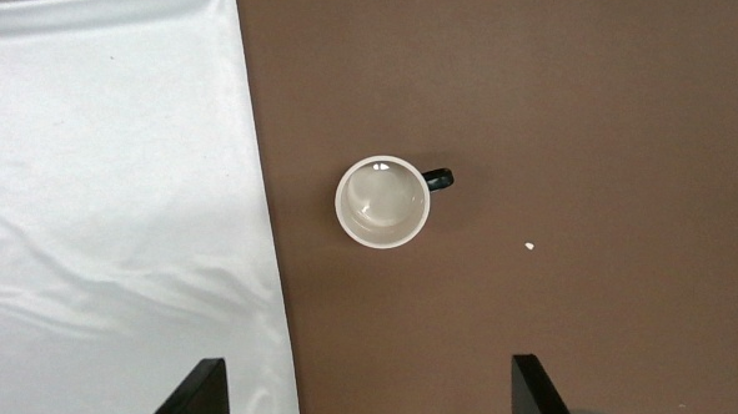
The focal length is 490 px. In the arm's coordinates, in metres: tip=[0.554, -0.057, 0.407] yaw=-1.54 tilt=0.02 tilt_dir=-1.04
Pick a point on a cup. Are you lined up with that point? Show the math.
Cup: pixel (381, 192)
Where the gripper would land: (385, 201)
Offset right in the picture ≈ -0.004 m
Offset up in the picture ≈ 0.010 m
Picture right, in the arm's axes = (cos(yaw), sin(yaw)) = (cos(-1.54), sin(-1.54)) = (0.031, -1.000)
Picture up, in the arm's axes = (-sin(yaw), cos(yaw)) = (1.000, 0.031)
Move = offset right × picture right + offset up × picture up = -0.004 × (0.031, -1.000) + 0.010 × (1.000, 0.031) = (0.010, 0.004) m
New position = tip + move = (0.554, -0.057) + (0.010, 0.004) = (0.564, -0.053) m
Distance to move = √(0.010² + 0.004²) = 0.011 m
Lined up (within 0.02 m)? 0.011 < 0.02, so yes
